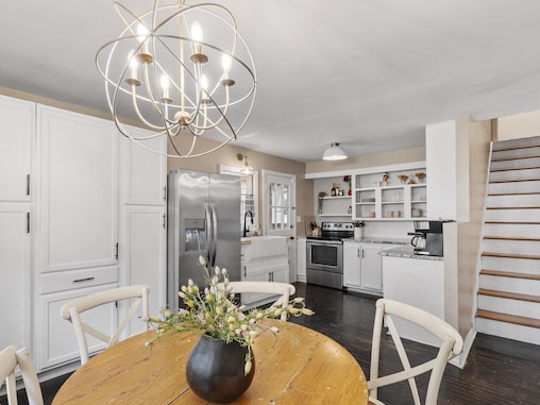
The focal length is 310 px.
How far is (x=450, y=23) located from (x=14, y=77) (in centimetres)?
304

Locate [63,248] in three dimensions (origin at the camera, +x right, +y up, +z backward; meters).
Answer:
(-1.65, -0.37, -2.44)

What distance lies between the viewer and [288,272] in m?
5.22

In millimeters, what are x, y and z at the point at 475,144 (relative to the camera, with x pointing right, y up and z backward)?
(2463, 700, -3763)

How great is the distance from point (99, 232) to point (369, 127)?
124 inches

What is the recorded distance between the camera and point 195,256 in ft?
11.1

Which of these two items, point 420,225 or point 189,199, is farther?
point 420,225

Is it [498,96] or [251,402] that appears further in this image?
[498,96]

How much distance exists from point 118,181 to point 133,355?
1869 mm

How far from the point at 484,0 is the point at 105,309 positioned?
3350 millimetres

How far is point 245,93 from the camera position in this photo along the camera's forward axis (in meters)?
2.71

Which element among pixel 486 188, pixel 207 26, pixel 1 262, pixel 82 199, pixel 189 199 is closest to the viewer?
pixel 207 26

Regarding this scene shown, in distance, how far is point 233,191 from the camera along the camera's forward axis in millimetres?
3837

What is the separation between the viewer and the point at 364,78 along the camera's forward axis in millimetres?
2431

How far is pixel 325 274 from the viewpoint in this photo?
5.37m

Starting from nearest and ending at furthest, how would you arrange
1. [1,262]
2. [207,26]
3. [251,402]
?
[251,402] → [207,26] → [1,262]

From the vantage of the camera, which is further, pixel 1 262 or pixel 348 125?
pixel 348 125

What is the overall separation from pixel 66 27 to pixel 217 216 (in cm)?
227

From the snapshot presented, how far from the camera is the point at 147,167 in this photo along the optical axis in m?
2.99

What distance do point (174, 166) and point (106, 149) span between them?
1.08m

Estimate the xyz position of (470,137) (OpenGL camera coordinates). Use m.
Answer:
(2.19, 0.71, -3.44)

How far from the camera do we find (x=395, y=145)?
4749 millimetres

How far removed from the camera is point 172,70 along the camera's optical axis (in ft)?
7.42
